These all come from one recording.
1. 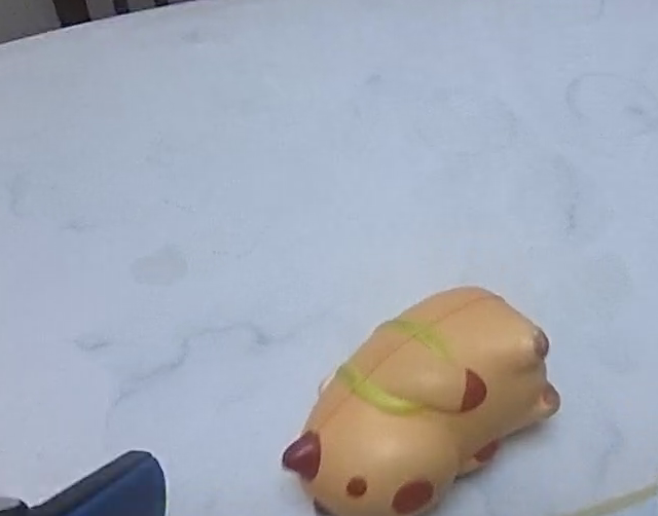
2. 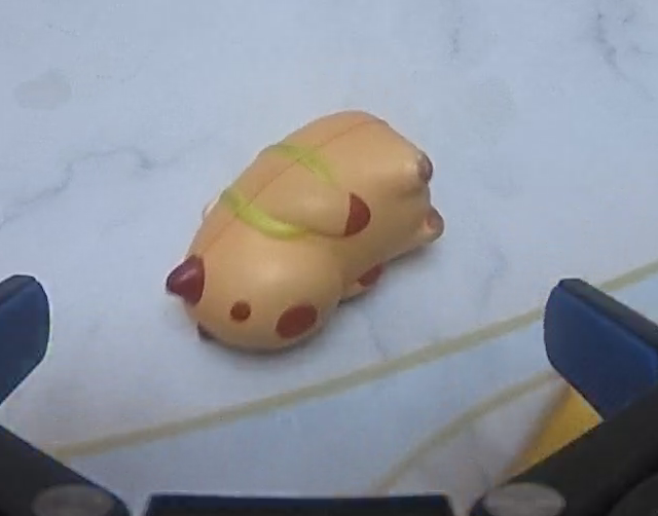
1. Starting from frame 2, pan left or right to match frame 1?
Left
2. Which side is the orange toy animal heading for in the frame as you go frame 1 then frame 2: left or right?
Left
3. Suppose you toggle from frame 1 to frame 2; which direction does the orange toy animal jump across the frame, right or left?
Left
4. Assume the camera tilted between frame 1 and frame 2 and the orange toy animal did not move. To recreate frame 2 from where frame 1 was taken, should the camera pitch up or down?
Down
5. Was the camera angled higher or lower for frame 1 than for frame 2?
Higher
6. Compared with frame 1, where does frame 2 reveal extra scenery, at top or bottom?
Bottom
